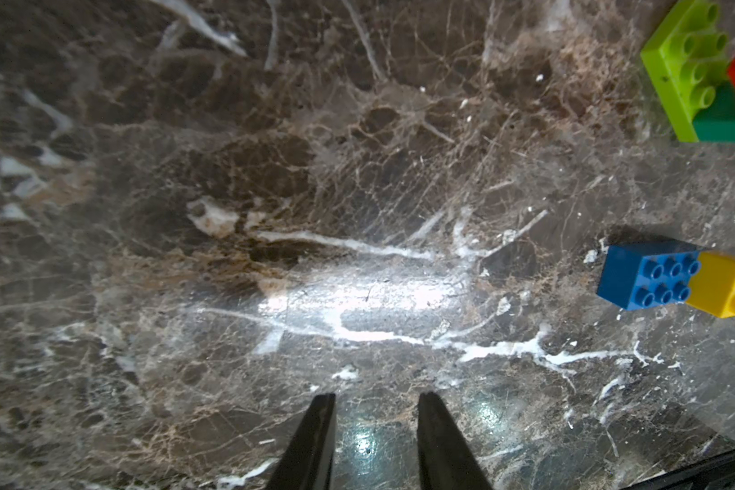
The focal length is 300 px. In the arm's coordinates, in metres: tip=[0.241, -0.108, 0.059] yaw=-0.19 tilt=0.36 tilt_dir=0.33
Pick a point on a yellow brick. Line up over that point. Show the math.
Yellow brick: pixel (728, 275)
Going straight down, the gripper lands at: (342, 319)
Error right in the image ≈ 0.213 m
Error up in the image ≈ 0.006 m
Image right, in the arm's axes = (cos(yaw), sin(yaw)) = (cos(-0.19), sin(-0.19)) = (0.982, -0.189)
Image up, in the arm's axes = (-sin(yaw), cos(yaw)) = (0.189, 0.982)
Move = error right * image right + error up * image up = 0.213 * (0.982, -0.189) + 0.006 * (0.189, 0.982) = (0.210, -0.034) m
New position = tip + move = (0.241, -0.108) + (0.210, -0.034) = (0.451, -0.142) m
Distance to move = sqrt(0.210^2 + (-0.034)^2) = 0.213 m
Lined up before moving (within 0.02 m)? 0.213 >= 0.02, so no
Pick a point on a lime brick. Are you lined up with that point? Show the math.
Lime brick: pixel (683, 55)
Going straight down, the gripper lands at: (342, 319)
Error right in the image ≈ 0.170 m
Error up in the image ≈ 0.111 m
Image right, in the arm's axes = (cos(yaw), sin(yaw)) = (cos(-0.19), sin(-0.19)) = (0.982, -0.189)
Image up, in the arm's axes = (-sin(yaw), cos(yaw)) = (0.189, 0.982)
Move = error right * image right + error up * image up = 0.170 * (0.982, -0.189) + 0.111 * (0.189, 0.982) = (0.188, 0.077) m
New position = tip + move = (0.241, -0.108) + (0.188, 0.077) = (0.429, -0.031) m
Distance to move = sqrt(0.188^2 + 0.077^2) = 0.203 m
Lined up (within 0.02 m)? 0.203 >= 0.02, so no
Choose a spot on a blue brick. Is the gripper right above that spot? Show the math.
Blue brick: pixel (647, 273)
Going straight down, the gripper lands at: (342, 319)
Error right in the image ≈ 0.169 m
Error up in the image ≈ 0.008 m
Image right, in the arm's axes = (cos(yaw), sin(yaw)) = (cos(-0.19), sin(-0.19)) = (0.982, -0.189)
Image up, in the arm's axes = (-sin(yaw), cos(yaw)) = (0.189, 0.982)
Move = error right * image right + error up * image up = 0.169 * (0.982, -0.189) + 0.008 * (0.189, 0.982) = (0.167, -0.024) m
New position = tip + move = (0.241, -0.108) + (0.167, -0.024) = (0.408, -0.132) m
Distance to move = sqrt(0.167^2 + (-0.024)^2) = 0.169 m
Lined up (within 0.02 m)? 0.169 >= 0.02, so no
